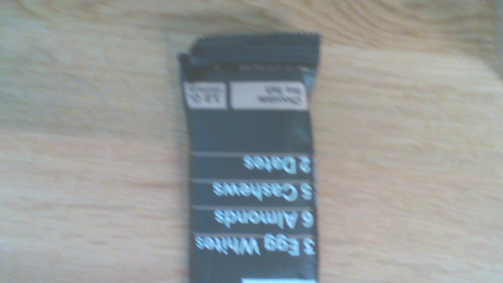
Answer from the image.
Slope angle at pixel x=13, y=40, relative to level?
Approximately 0°.
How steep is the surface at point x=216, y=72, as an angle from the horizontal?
Approximately 19°.
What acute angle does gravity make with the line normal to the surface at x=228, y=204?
Approximately 5°.
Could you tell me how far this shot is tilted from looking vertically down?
Approximately 2°.
